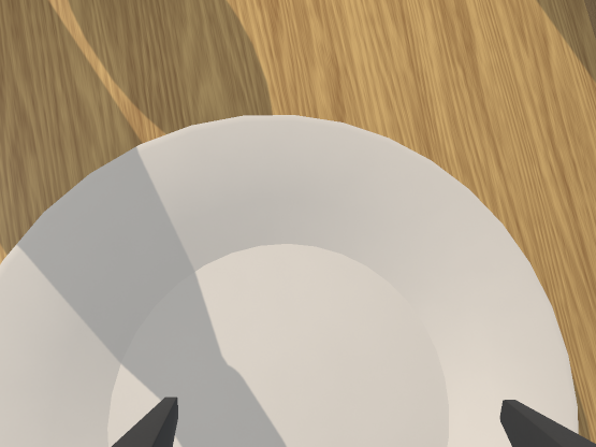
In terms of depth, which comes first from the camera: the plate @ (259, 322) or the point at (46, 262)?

The point at (46, 262), it seems.

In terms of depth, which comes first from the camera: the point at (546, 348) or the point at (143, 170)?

The point at (143, 170), it seems.

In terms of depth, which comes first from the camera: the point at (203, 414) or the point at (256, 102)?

The point at (203, 414), it seems.

